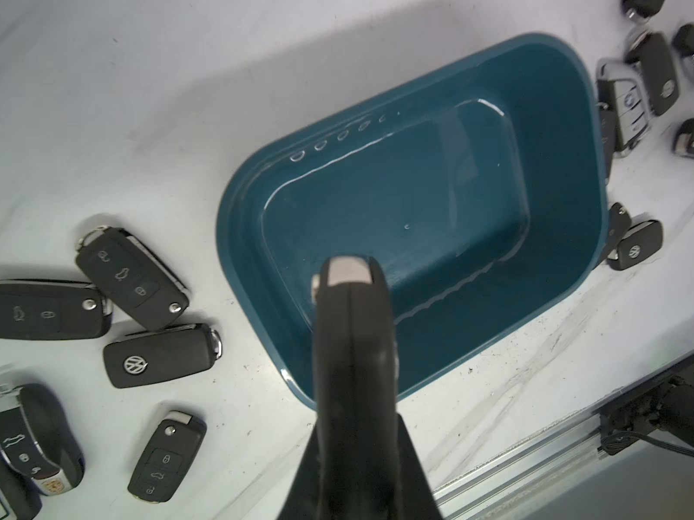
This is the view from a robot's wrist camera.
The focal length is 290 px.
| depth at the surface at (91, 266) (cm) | 17.7 |
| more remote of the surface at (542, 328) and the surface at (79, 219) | surface at (542, 328) |
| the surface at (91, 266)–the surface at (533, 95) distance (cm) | 30.6 |
